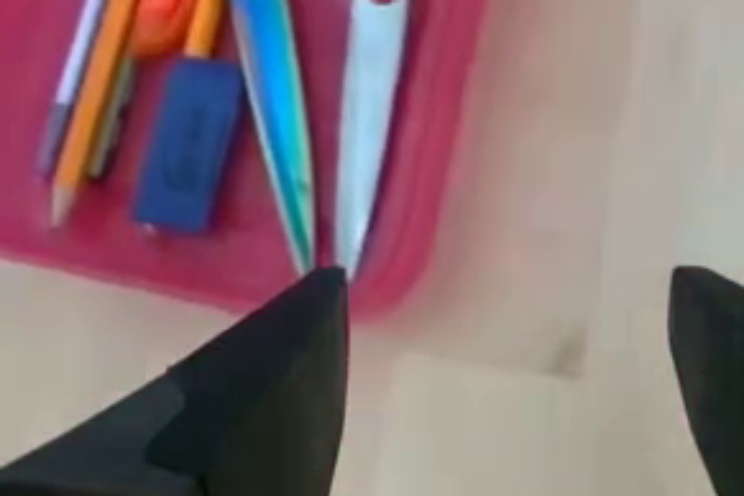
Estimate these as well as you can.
depth reading for the small blue eraser (centimetres): 22.8
est. length of the small blue eraser (centimetres): 5.0
the small blue eraser width (centimetres): 2.3
